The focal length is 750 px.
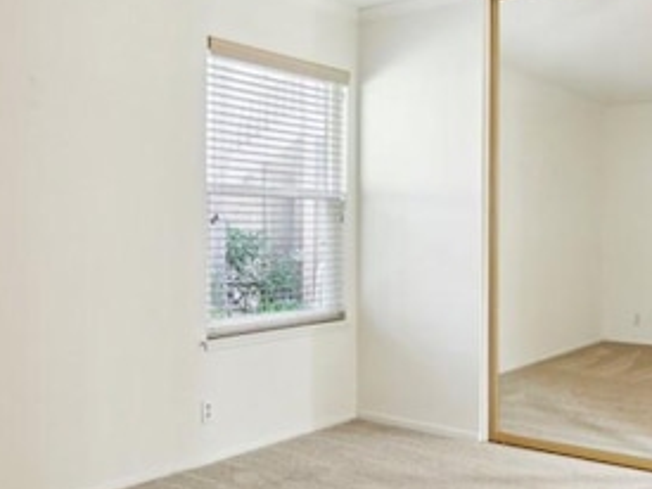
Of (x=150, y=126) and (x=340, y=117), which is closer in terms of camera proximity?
(x=150, y=126)

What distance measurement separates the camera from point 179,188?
12.1 ft

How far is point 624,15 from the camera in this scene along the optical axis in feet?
14.2

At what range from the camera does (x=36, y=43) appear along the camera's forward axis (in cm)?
320

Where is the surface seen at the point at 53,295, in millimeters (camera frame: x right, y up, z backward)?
(-1077, -207, -3258)

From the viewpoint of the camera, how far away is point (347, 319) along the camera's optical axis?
4.51m

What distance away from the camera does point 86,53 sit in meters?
3.36

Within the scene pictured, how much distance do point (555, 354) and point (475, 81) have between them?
329 centimetres

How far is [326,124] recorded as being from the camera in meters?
4.39

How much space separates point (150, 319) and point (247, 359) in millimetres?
607

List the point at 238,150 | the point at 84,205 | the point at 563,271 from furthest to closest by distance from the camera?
the point at 563,271, the point at 238,150, the point at 84,205

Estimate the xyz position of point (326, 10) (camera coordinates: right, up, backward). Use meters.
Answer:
(0.02, 1.34, -4.35)

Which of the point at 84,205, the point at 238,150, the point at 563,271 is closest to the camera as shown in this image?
the point at 84,205

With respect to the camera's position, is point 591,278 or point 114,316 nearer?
point 114,316

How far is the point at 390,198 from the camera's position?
14.4 feet

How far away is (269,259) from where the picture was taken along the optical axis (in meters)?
4.14

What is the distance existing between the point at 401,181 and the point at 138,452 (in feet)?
6.51

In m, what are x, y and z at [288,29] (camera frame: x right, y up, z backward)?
(-0.18, 1.16, -4.15)

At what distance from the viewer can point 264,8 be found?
13.3 ft

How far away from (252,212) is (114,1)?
47.0 inches

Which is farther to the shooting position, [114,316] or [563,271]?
[563,271]

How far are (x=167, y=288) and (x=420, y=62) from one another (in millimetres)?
1879

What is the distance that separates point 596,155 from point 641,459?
4237 mm
